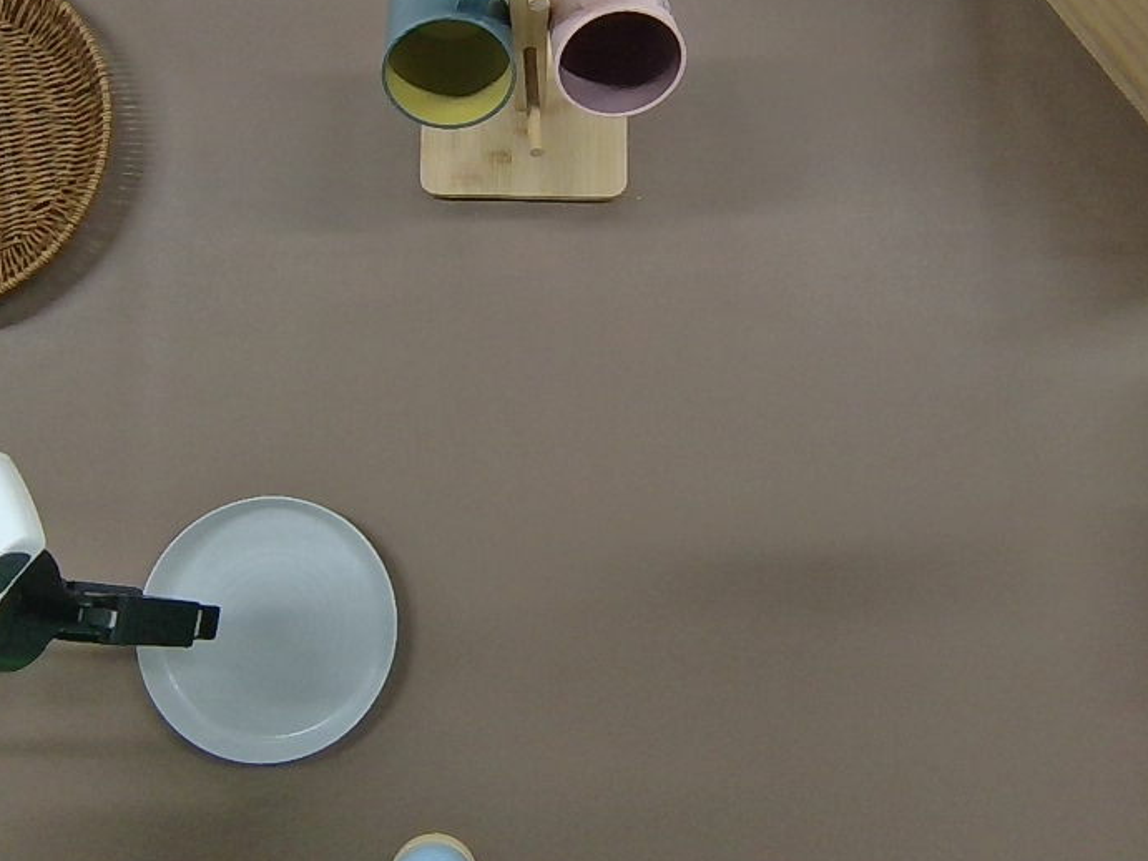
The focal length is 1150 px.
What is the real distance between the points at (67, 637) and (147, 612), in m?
0.053
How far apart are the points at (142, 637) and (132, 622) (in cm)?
1.2
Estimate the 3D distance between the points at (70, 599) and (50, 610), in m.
0.015
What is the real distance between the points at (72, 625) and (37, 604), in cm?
2.9
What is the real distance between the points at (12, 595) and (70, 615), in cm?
4.1
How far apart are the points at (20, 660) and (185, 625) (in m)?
0.091
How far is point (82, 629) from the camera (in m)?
0.669
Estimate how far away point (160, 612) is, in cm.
67.9
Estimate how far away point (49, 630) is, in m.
0.650
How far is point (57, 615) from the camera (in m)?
0.655
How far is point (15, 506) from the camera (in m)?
0.597
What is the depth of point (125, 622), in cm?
66.0
